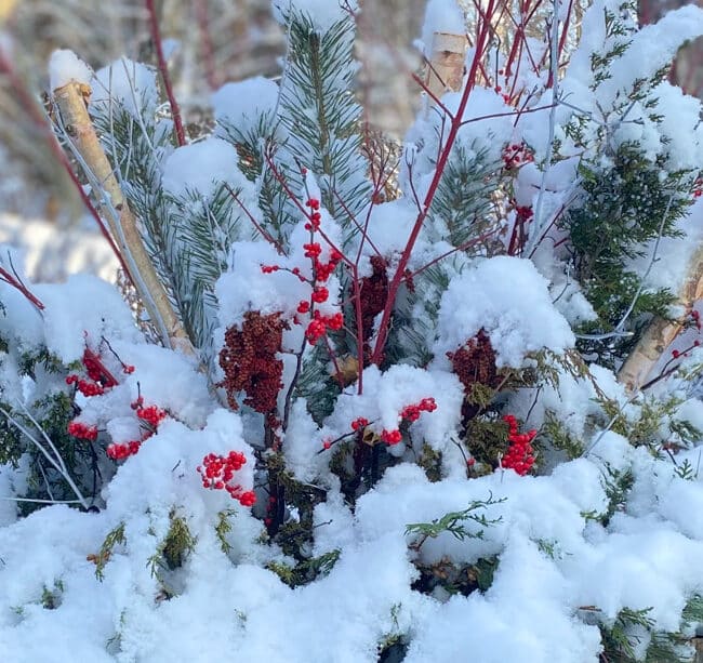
<question>The birch log located at <446, 64> or the surface at <69, 74>, farther from camera? Format: JSON</question>
<answer>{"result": "birch log located at <446, 64>"}</answer>
<question>Let me check the distance from the birch log located at <446, 64> to the red berry cluster located at <316, 281>. Report lengths in m. Format: JSON</question>
<answer>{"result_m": 0.447}</answer>
<question>Given 3 m, is the red berry cluster located at <316, 281> nearer the camera than that? Format: JSON</question>
<answer>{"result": true}</answer>
<question>Depth reading at the surface at <614, 97>? Report lengths in m. Format: JSON</question>
<answer>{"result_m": 1.173}</answer>
<question>Distance of the surface at <109, 142> from camera < 2 m? Format: JSON</question>
<answer>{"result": true}</answer>
<question>What depth does the camera see the surface at <617, 301> at? Report lengths in m. Format: JSON</question>
<answer>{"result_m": 1.199}</answer>
